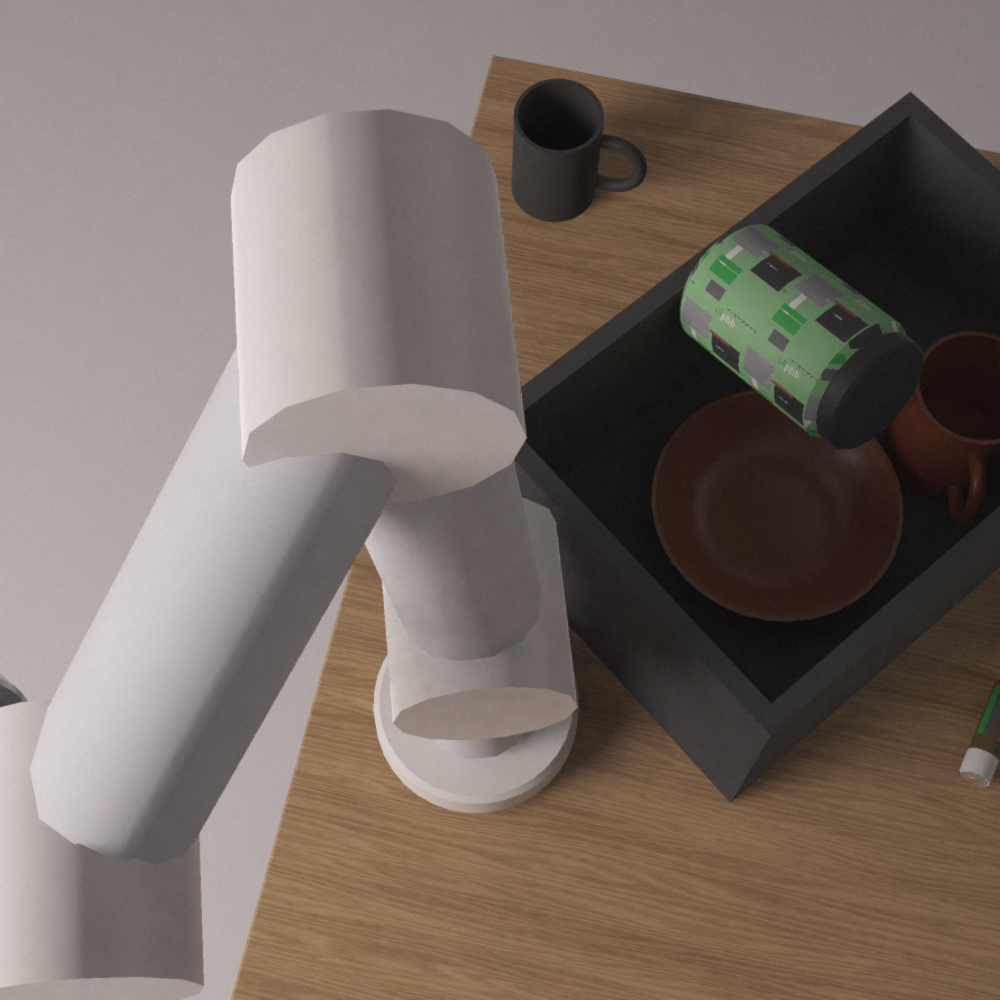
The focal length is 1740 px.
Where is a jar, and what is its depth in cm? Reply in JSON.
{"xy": [800, 336], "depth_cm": 104.5}
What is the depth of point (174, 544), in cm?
65.2
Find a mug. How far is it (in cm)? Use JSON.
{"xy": [960, 408], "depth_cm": 125.7}
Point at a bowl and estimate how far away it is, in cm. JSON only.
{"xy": [774, 511], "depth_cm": 122.3}
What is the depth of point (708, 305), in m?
1.087
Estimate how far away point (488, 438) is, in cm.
63.2
